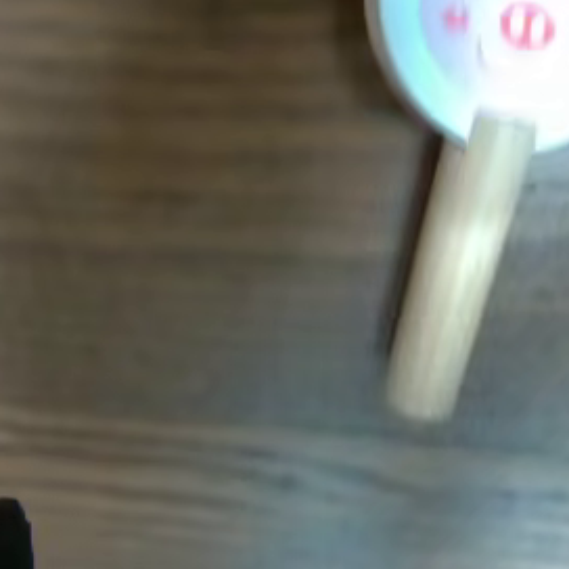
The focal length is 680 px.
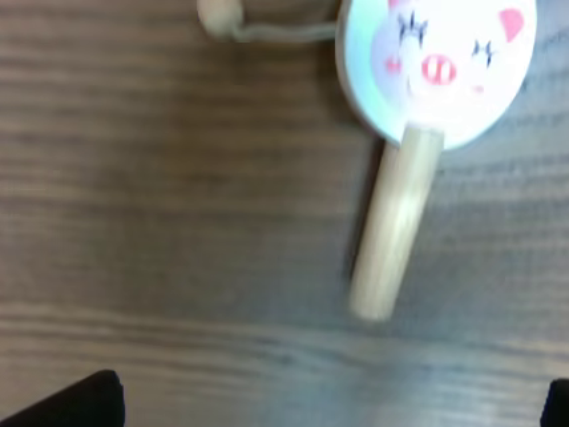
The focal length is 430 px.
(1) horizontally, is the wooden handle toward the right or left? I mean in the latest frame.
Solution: right
